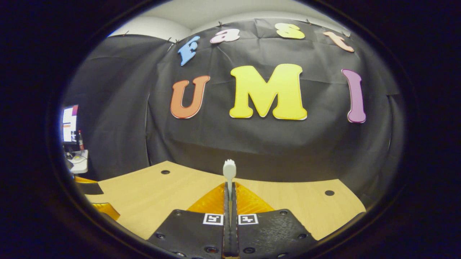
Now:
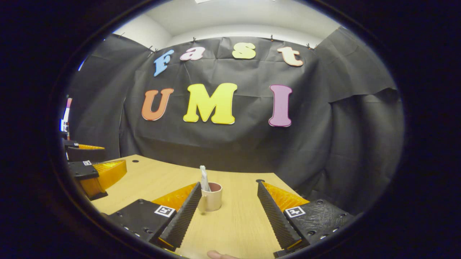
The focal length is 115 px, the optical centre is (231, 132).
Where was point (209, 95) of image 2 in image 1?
[265, 80]
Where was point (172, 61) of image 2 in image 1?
[200, 47]
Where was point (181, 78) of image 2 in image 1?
[218, 62]
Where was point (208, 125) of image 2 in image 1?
[268, 122]
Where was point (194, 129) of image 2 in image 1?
[247, 128]
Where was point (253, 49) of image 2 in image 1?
[298, 29]
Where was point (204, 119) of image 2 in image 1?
[262, 113]
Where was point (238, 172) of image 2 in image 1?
[305, 183]
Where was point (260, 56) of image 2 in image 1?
[310, 37]
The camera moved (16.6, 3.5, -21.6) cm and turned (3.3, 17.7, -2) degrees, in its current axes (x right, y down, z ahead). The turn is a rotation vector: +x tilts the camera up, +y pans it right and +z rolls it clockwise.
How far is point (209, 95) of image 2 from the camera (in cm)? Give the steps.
In image 1: (265, 80)
Lens distortion: too large to triangulate
Depth by eye ≈ 75.6 cm
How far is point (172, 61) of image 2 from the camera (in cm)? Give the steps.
In image 1: (200, 47)
Lens distortion: too large to triangulate
Depth by eye ≈ 81.4 cm
